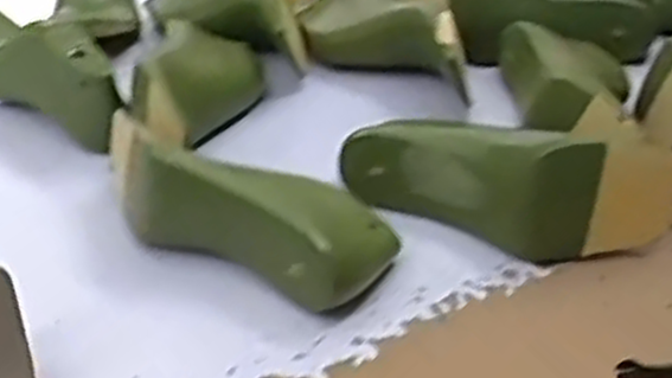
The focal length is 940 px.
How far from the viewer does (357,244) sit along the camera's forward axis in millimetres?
553

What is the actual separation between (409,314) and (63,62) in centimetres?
31.6

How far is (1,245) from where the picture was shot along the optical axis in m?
0.648

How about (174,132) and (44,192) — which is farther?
(44,192)

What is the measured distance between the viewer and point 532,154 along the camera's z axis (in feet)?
1.828

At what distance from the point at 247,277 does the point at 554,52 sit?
0.287 metres

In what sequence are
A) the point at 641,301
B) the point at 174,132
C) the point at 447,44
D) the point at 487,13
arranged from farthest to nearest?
the point at 487,13
the point at 447,44
the point at 174,132
the point at 641,301

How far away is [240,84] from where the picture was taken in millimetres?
729

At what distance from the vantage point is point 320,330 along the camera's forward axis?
0.541 meters

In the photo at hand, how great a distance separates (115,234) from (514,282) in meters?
0.262

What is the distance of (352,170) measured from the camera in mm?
628

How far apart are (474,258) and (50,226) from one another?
0.291 metres

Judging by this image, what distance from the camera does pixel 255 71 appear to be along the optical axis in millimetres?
750

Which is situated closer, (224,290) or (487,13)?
(224,290)

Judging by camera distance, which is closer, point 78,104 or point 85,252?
point 85,252

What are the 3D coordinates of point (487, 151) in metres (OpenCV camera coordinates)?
(0.094, -0.024, 0.583)

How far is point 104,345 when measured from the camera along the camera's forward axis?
0.541m

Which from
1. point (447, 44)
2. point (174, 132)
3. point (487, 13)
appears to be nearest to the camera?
point (174, 132)

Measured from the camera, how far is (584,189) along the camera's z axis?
0.553m

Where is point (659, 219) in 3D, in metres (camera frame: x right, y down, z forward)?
(0.202, 0.019, 0.590)

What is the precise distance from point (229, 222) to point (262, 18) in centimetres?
25.4

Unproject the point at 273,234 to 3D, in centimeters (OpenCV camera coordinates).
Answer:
(-3.6, 2.6, 54.7)

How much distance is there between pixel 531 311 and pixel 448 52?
217 millimetres
